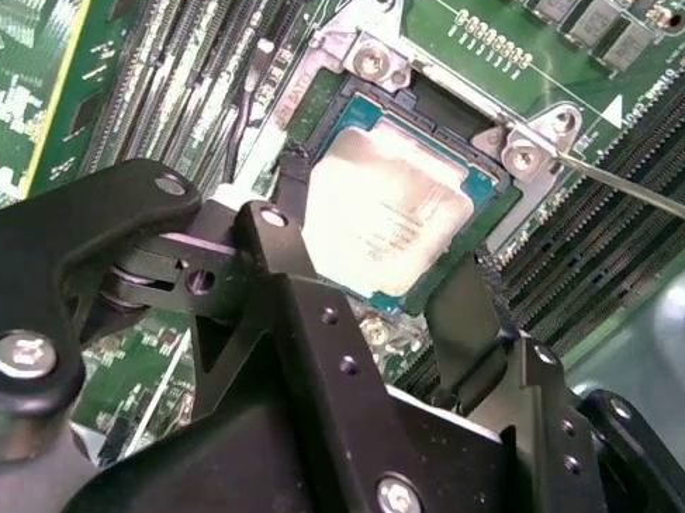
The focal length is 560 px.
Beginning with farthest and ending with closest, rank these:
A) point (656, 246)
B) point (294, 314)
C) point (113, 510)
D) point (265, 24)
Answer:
point (656, 246)
point (265, 24)
point (294, 314)
point (113, 510)

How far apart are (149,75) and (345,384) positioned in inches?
4.09

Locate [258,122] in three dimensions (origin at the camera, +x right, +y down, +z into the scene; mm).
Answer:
(-22, -35, 148)

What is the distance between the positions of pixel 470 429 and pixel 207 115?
102 mm

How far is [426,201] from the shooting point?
0.494ft

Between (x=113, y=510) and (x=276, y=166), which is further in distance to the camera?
(x=276, y=166)

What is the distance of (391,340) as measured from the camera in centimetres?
18.3

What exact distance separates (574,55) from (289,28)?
0.07 m

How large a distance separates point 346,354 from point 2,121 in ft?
0.42

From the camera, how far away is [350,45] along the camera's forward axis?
0.14 meters

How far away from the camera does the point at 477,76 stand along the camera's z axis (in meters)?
0.14

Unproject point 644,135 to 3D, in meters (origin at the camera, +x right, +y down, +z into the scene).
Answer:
(0.077, -0.031, 0.143)

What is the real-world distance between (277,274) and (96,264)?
0.03m

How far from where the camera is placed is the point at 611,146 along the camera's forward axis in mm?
149

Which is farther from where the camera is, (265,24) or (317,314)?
(265,24)

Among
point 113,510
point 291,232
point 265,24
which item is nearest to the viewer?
point 113,510

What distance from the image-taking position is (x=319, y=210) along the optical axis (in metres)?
0.15

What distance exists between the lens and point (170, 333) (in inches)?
7.47

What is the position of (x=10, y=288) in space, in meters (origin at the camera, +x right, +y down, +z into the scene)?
(-0.040, 0.004, 0.066)

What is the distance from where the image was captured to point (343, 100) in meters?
0.14

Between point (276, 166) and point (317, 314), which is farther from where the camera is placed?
point (276, 166)

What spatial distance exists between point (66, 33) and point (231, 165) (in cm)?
5.2

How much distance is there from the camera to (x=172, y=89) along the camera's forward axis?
142 mm
